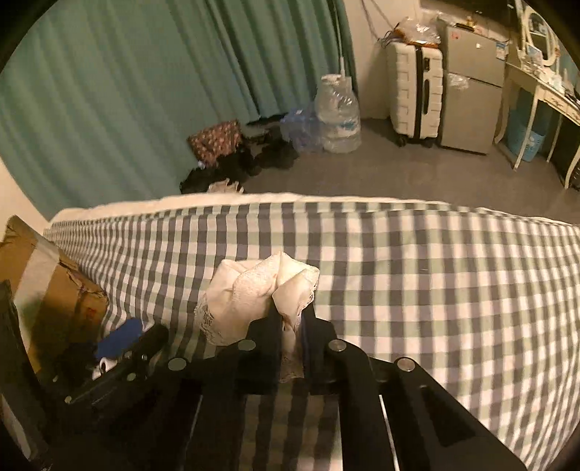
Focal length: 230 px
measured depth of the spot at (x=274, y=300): 102 millimetres
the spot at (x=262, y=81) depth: 1460 millimetres
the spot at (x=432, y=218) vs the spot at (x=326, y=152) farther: The spot at (x=326, y=152)
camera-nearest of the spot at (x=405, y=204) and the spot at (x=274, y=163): The spot at (x=405, y=204)
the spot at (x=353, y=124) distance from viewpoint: 1097 millimetres
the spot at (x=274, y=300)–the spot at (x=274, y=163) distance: 1232 millimetres
